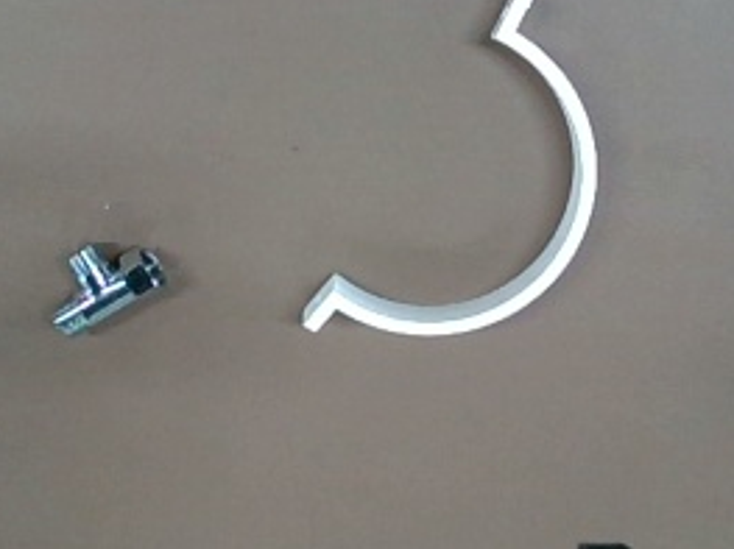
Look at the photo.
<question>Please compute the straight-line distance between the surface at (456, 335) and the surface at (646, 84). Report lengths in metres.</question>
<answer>0.158</answer>
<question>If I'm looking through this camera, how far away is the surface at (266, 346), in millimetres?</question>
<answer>563</answer>
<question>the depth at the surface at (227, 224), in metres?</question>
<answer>0.546</answer>
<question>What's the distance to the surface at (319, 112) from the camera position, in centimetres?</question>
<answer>53.2</answer>
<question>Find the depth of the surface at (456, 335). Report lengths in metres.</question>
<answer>0.563</answer>
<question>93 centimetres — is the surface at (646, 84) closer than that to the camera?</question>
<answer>yes</answer>
